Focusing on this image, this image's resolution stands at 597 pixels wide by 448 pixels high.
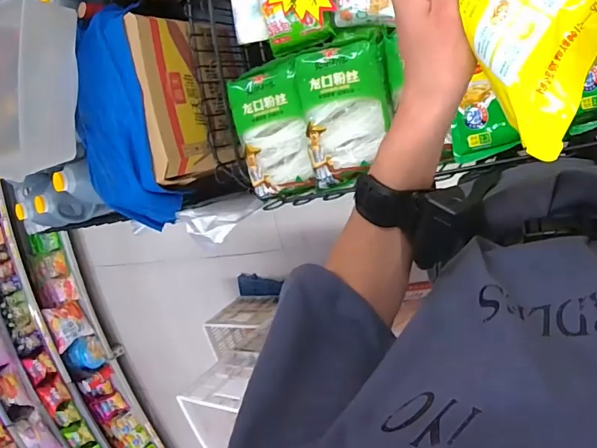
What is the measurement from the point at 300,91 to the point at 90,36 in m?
0.43

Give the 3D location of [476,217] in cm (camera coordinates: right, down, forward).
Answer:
(17.0, -0.4, 42.0)

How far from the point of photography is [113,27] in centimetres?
70.7

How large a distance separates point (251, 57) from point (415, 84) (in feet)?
1.98

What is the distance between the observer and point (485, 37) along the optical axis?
25.2cm

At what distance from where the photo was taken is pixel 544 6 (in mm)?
220

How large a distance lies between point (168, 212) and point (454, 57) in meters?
0.65

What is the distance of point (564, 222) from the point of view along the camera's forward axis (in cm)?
34.9

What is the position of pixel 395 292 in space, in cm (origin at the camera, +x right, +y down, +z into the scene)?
(8.5, 6.2, 41.0)

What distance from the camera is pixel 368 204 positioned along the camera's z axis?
0.37 metres

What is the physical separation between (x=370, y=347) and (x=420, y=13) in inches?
10.66

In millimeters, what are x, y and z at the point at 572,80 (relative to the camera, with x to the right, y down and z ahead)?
(164, -86, 235)

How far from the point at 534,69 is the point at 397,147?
123 mm

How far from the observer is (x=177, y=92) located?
0.73 metres

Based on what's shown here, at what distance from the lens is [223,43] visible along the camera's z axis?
2.887ft

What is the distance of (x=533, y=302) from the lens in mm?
291

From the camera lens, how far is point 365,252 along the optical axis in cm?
38.6
